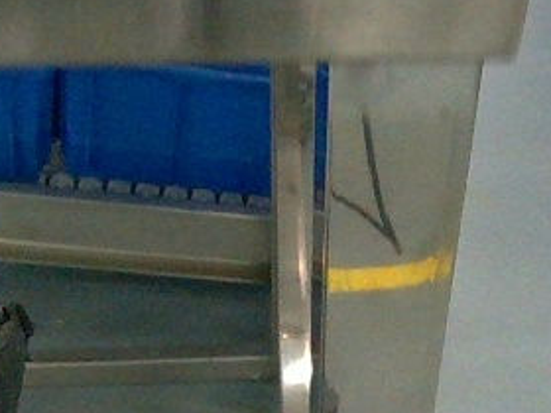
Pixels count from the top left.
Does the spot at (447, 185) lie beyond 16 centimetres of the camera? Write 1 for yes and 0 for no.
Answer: 1
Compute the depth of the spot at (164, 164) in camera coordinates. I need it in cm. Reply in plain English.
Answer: From where the picture was taken, the spot at (164, 164) is about 97.9 centimetres away.
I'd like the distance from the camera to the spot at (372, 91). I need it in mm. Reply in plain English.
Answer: The spot at (372, 91) has a depth from the camera of 210 millimetres.
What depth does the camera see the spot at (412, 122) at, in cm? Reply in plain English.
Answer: The estimated depth of the spot at (412, 122) from the camera is 21.6 centimetres.
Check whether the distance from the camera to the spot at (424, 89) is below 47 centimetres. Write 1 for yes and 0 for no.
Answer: 1
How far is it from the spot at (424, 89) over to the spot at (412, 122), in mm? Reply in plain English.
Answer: The direct distance between the spot at (424, 89) and the spot at (412, 122) works out to 11 millimetres.
